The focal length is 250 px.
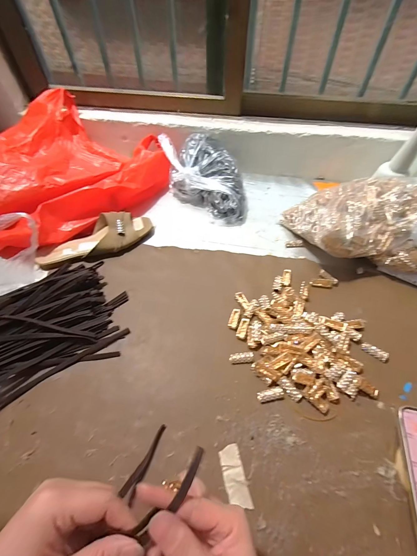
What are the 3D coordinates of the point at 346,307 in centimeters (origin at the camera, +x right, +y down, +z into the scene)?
(24.7, 5.2, 44.6)

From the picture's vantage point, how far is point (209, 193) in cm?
60.3

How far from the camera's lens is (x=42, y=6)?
82.1 centimetres

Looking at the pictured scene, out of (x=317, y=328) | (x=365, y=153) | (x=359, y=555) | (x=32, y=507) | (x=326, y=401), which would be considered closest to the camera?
(x=32, y=507)

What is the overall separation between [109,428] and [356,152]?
78.3 centimetres

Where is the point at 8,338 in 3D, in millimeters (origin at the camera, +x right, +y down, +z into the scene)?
(-296, 90, 370)

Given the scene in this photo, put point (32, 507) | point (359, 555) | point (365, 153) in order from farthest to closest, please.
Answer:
point (365, 153)
point (359, 555)
point (32, 507)

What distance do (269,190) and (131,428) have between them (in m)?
0.614

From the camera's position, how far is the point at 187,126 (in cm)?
68.8

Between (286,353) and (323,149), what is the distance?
558mm

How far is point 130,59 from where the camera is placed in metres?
0.763

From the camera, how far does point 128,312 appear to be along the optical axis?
17.38 inches

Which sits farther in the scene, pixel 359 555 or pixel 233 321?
pixel 233 321

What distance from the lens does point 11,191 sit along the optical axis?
511mm

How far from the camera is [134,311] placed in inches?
17.49

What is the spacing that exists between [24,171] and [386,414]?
2.594ft

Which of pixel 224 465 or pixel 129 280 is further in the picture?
pixel 129 280

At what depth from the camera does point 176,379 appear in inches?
14.99

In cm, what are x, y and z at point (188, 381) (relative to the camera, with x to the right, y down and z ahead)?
(-3.0, 15.7, 37.7)

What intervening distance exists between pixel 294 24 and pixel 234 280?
2.159 feet

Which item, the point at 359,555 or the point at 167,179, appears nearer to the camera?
the point at 359,555

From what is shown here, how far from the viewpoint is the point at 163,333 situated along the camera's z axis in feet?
1.383

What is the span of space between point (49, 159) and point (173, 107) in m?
0.350
